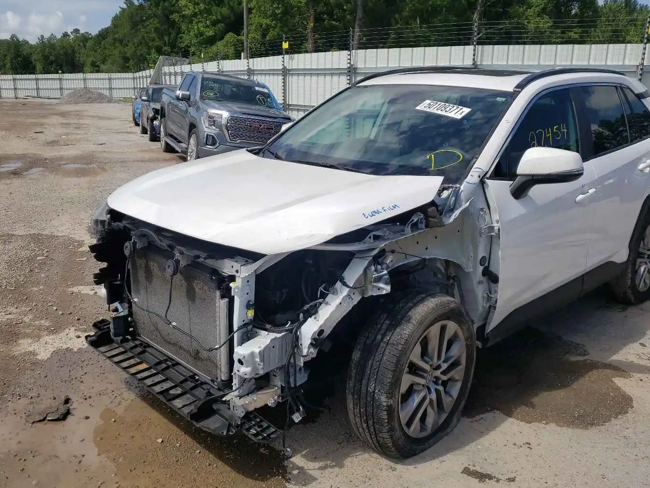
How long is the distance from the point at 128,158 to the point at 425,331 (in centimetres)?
1216

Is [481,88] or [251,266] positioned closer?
[251,266]

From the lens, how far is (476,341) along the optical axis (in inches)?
145

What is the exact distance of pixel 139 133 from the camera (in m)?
20.3

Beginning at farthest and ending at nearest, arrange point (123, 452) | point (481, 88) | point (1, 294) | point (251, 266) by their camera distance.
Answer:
point (1, 294) → point (481, 88) → point (123, 452) → point (251, 266)

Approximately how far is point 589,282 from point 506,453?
1.71 meters

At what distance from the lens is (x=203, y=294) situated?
10.4 ft

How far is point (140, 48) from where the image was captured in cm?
7939

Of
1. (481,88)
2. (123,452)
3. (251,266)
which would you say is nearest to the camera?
(251,266)

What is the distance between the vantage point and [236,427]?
296 cm

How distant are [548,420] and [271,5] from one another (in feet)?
143

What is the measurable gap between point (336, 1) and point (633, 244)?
133 ft

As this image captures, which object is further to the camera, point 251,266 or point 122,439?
point 122,439

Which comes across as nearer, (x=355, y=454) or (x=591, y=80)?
(x=355, y=454)

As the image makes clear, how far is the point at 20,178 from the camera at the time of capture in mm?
11339

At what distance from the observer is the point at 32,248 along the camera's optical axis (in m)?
6.88

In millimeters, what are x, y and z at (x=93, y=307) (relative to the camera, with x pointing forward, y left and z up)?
(5340, 1886, -521)

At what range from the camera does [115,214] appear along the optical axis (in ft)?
12.3

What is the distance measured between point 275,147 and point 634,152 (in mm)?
2688

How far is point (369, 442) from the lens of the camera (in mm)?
3230

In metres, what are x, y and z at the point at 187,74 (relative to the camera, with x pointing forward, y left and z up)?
(14.07, 2.95, 3.63)

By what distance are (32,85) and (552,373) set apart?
2485 inches

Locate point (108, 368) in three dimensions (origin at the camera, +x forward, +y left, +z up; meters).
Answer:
(4.34, 1.44, -0.83)
